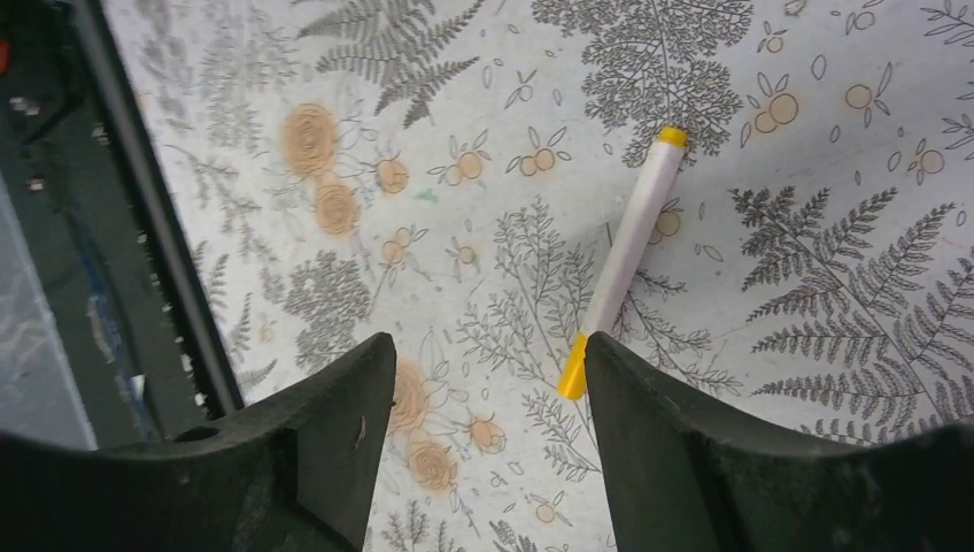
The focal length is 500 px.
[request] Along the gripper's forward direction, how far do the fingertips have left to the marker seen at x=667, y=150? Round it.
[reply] 8 cm forward.
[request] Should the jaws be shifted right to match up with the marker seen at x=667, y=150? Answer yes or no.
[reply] Yes.
